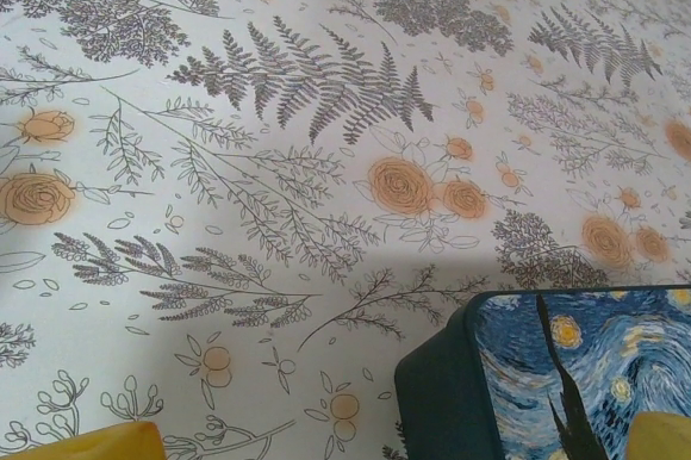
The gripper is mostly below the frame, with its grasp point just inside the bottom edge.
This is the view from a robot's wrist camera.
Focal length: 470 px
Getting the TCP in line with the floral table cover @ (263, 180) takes 6.5 centimeters left and 0.9 centimeters up.
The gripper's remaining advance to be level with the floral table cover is 16.6 centimeters.
